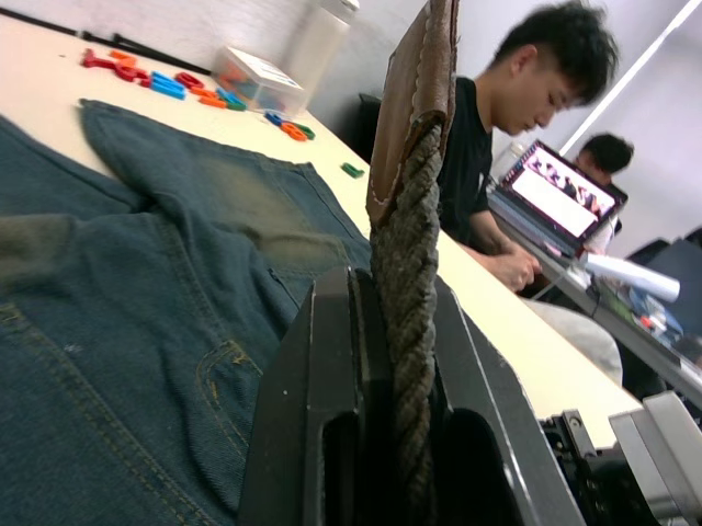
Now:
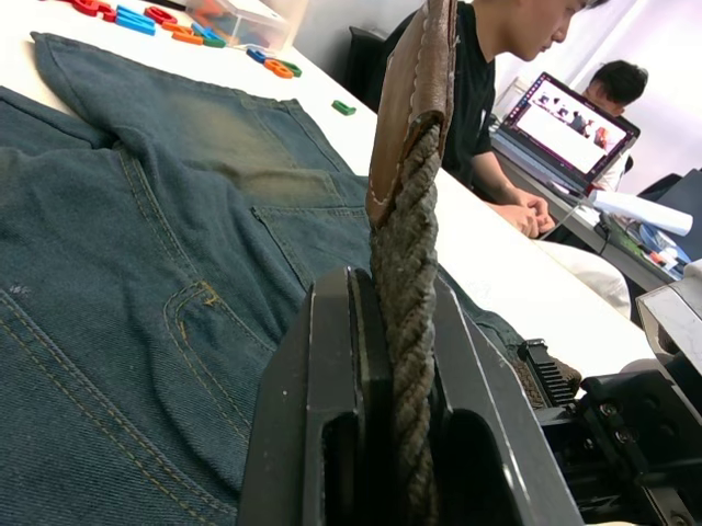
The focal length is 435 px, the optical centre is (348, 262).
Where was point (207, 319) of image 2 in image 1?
[236, 378]
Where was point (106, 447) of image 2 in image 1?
[151, 502]
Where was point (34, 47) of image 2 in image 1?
[82, 113]
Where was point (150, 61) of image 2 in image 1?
[181, 125]
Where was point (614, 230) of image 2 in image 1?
[605, 293]
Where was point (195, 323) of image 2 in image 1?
[225, 383]
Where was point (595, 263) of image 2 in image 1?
[586, 326]
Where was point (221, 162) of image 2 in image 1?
[245, 225]
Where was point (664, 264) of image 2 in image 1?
[653, 329]
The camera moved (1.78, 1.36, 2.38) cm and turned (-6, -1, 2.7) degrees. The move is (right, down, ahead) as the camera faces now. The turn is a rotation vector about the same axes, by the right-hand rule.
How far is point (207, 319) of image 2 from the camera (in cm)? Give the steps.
Match in image 1: (236, 378)
Lens distortion: small
Corrected for the turn = (236, 378) rotated by (6, 1, -2.7) degrees = (251, 335)
Parallax in x = 251 - 207 = 44 px
Pixels from centre = 251 - 348 = -97 px
Depth = (focal length * move right - pixels from centre * move ahead) / parallax = (435 * 1.78 - (-97) * 2.38) / 44 = (774.3 - (-230.86)) / 44 = 1005.16 / 44 = 22.8 cm
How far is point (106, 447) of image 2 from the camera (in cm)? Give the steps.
Match in image 1: (151, 502)
Lens distortion: small
Corrected for the turn = (151, 502) rotated by (6, 1, -2.7) degrees = (179, 452)
Parallax in x = 179 - 106 = 73 px
Pixels from centre = 179 - 348 = -169 px
Depth = (focal length * move right - pixels from centre * move ahead) / parallax = (435 * 1.78 - (-169) * 2.38) / 73 = (774.3 - (-402.22)) / 73 = 1176.52 / 73 = 16.1 cm
